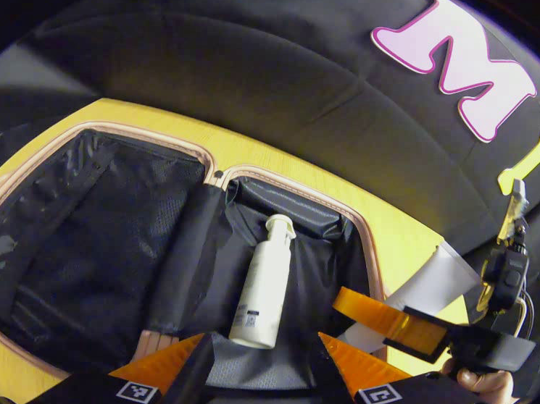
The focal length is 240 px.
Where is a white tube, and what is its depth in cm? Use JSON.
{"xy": [256, 318], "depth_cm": 20.6}
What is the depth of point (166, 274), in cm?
17.4
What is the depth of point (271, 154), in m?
0.470
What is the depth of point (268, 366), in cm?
20.1
